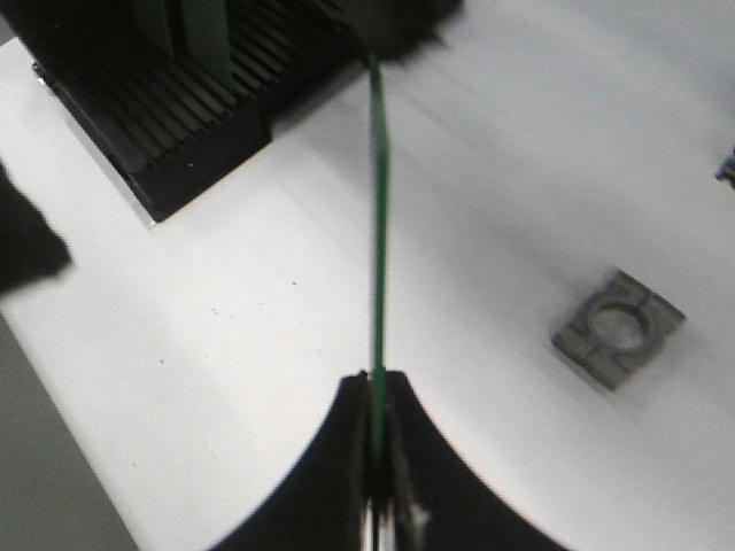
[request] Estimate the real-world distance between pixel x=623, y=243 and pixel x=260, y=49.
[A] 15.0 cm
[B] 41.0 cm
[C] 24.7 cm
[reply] [C]
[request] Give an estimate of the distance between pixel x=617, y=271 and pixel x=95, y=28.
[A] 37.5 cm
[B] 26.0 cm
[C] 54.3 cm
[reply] [A]
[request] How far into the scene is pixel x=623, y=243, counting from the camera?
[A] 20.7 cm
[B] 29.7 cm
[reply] [B]
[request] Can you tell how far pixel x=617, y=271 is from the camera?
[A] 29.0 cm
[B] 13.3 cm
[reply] [A]
